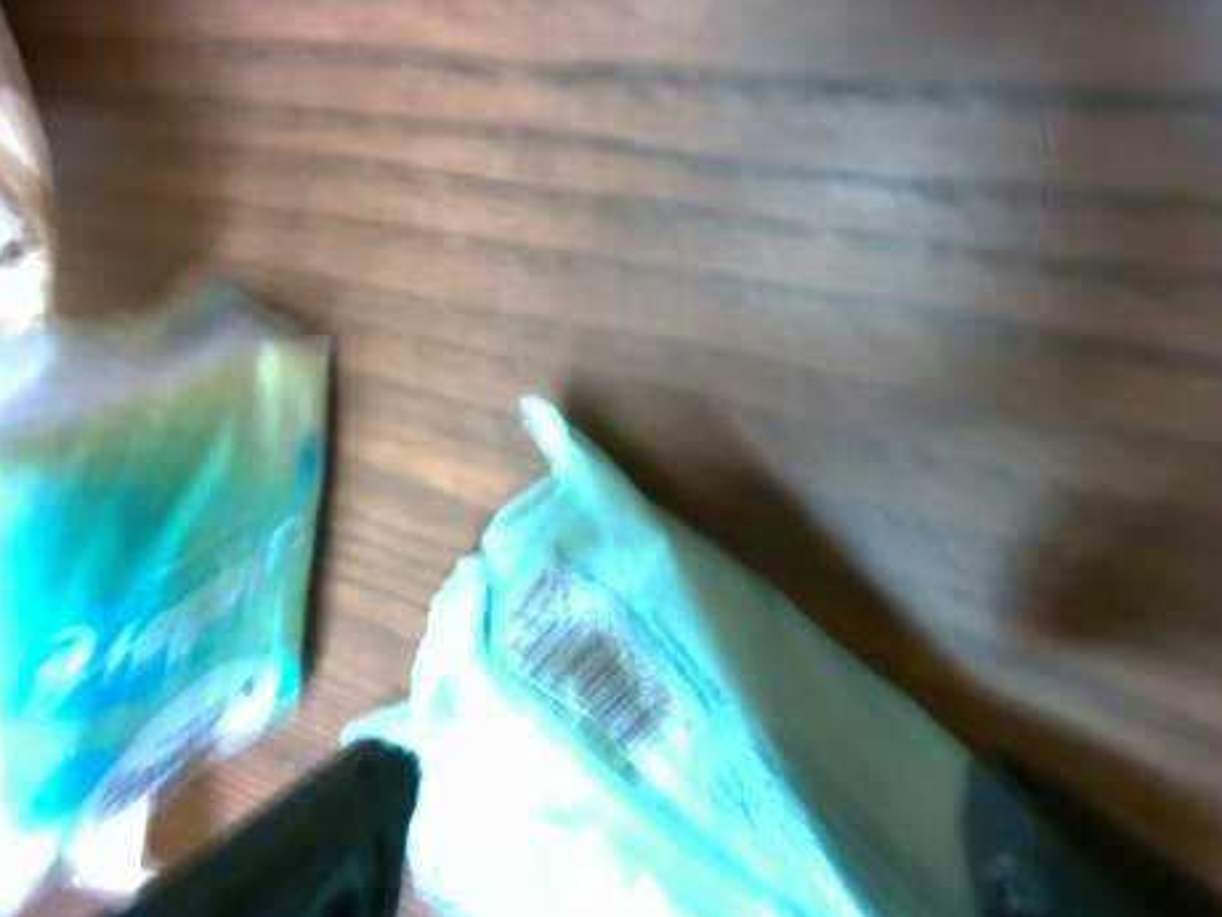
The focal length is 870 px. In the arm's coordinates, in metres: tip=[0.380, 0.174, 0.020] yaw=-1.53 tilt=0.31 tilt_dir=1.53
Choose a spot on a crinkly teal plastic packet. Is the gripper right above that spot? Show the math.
Crinkly teal plastic packet: pixel (81, 548)
Going straight down, the gripper lands at: (698, 766)
Error right in the image ≈ -0.071 m
Error up in the image ≈ 0.022 m
Image right, in the arm's axes = (cos(yaw), sin(yaw)) = (cos(-1.53), sin(-1.53)) = (0.041, -0.999)
Image up, in the arm's axes = (-sin(yaw), cos(yaw)) = (0.999, 0.041)
Move = error right × image right + error up × image up = -0.071 × (0.041, -0.999) + 0.022 × (0.999, 0.041) = (0.019, 0.072) m
Target = tip + move = (0.380, 0.174) + (0.019, 0.072) = (0.399, 0.246) m
Length of the move = √(0.019² + 0.072²) = 0.074 m
Lined up (within 0.02 m)? 0.074 ≥ 0.02, so no
